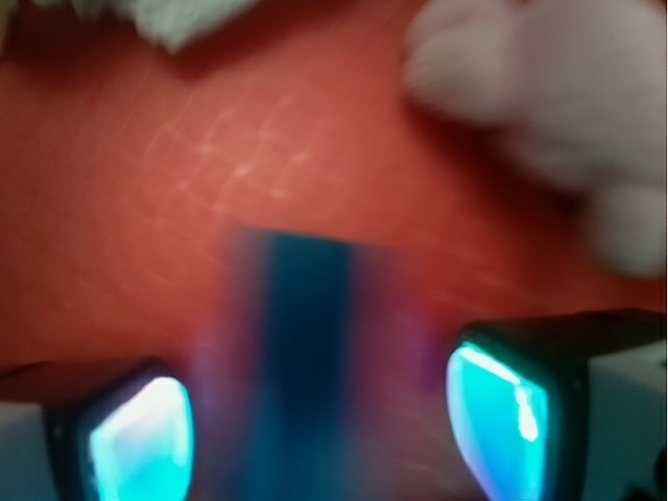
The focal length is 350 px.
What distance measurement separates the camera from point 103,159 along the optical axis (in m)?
0.064

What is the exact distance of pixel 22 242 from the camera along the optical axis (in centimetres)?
6.1

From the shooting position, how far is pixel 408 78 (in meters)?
0.065

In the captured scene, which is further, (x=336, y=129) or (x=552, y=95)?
(x=336, y=129)

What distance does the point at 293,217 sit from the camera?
2.63 inches

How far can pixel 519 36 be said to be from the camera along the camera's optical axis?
0.169ft

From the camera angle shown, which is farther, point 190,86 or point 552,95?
point 190,86

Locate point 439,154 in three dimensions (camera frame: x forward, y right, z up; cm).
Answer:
(7.0, 2.5, 2.1)

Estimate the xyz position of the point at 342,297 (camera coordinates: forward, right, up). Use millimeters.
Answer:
(67, 5, -8)

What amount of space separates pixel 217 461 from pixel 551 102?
82 mm

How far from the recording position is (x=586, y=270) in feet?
0.237

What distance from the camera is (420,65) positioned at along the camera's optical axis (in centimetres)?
6.1

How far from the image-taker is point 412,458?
2.67 inches

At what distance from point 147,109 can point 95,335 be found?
0.145 ft

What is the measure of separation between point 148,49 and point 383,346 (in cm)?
7.5

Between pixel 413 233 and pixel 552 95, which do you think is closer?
pixel 552 95

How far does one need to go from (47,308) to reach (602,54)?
99 mm

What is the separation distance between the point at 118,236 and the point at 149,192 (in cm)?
1.0

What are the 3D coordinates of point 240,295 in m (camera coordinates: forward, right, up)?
(0.065, -0.014, -0.008)

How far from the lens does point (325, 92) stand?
68mm
